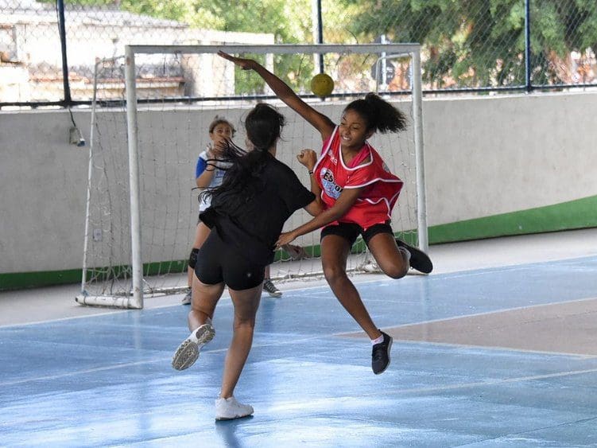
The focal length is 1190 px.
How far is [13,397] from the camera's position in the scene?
312 inches

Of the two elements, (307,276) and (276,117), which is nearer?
(276,117)

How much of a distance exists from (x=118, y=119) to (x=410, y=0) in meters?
5.65

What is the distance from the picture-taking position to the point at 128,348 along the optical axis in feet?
32.2

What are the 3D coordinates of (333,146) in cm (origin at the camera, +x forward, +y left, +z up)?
(814, -24, 53)

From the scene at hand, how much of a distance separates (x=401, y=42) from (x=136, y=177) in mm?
7044

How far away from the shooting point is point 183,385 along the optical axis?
8153 millimetres

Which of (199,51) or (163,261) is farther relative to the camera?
(163,261)

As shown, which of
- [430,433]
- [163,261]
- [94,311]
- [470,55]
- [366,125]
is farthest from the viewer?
[470,55]

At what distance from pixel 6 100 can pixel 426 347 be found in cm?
681

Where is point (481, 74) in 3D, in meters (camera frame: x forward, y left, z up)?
(18.47, -2.85, 2.33)

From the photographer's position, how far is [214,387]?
806cm

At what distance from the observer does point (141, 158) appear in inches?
576

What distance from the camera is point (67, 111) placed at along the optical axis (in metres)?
14.1

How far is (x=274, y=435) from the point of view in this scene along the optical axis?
6.50 meters

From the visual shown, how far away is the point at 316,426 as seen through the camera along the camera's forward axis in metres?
6.68

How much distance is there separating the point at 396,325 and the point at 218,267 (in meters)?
4.00

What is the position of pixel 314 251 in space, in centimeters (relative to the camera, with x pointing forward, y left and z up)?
(1626, -22, -37)

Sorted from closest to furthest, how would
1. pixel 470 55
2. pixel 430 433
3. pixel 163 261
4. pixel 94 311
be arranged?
pixel 430 433 → pixel 94 311 → pixel 163 261 → pixel 470 55

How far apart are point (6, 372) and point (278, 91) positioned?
295cm

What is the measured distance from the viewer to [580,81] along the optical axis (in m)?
19.4

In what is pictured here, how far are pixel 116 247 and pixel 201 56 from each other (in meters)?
3.01

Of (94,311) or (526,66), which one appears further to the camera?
(526,66)
